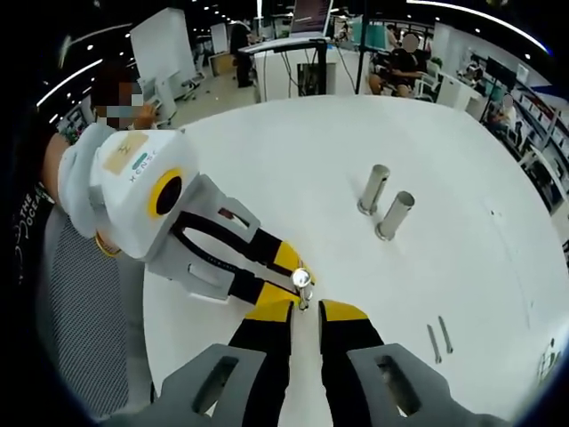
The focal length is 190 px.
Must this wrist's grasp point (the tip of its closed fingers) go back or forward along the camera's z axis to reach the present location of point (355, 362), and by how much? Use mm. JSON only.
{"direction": "back", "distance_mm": 82}

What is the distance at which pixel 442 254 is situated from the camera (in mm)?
183

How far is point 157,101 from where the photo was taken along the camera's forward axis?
5.824 ft

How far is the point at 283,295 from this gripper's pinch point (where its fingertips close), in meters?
0.017

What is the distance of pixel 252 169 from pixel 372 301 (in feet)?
0.786

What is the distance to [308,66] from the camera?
5.300 ft

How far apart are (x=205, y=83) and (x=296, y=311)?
210.16 inches

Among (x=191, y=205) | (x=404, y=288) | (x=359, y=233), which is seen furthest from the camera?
(x=359, y=233)

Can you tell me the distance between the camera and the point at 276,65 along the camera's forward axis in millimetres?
1365

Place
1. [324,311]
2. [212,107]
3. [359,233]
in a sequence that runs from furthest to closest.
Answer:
[212,107]
[359,233]
[324,311]

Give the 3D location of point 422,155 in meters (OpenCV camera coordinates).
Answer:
(0.246, -0.121, 0.292)

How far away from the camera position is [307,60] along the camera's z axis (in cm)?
133.6

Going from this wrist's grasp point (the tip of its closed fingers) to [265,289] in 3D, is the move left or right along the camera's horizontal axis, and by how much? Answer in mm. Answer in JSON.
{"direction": "left", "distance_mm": 26}

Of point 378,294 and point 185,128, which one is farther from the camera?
point 185,128

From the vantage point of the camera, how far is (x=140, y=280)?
186 mm

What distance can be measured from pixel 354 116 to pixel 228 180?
0.306 m

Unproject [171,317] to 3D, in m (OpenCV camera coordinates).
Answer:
(-0.141, 0.112, 0.156)

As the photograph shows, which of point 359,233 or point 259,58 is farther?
point 259,58

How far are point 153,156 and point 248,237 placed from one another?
0.091 metres

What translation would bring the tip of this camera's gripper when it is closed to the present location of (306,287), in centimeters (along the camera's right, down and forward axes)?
(0.3, -1.2, 0.1)

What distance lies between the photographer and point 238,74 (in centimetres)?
258.3

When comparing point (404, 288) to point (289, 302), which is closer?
point (289, 302)

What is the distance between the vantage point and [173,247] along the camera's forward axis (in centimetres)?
10.8

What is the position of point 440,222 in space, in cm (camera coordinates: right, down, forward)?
(20.3, 0.7, 20.8)

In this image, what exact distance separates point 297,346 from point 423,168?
1.079ft

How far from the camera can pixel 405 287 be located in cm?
16.7

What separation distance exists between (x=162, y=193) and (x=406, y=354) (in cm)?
11.7
